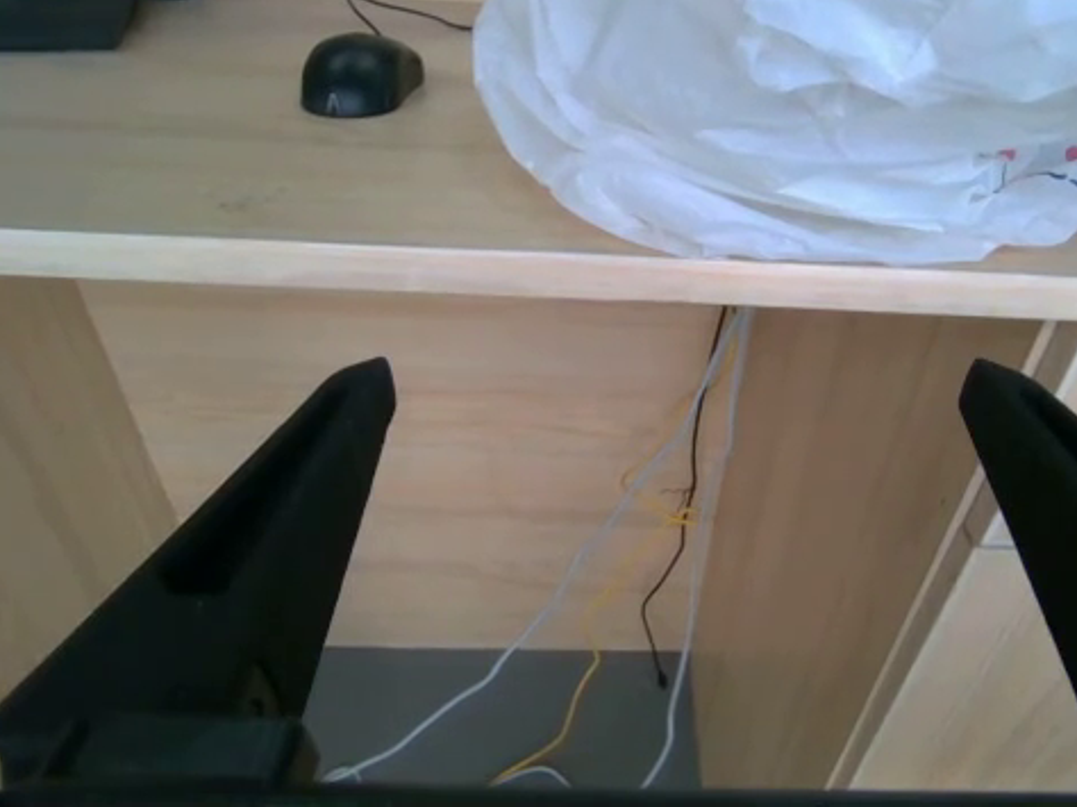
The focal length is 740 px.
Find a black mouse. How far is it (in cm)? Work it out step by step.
Location: (364, 69)
Edges: (303, 75), (423, 75)
Span in pixels = 423 - 303 = 120 px
True span ~ 6.4 cm
Distance = focal length * true span / span in pixels = 740 * 6.4 / 120 = 39.5 cm
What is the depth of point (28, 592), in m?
0.695
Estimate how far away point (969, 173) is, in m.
0.247
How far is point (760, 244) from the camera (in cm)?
26.4
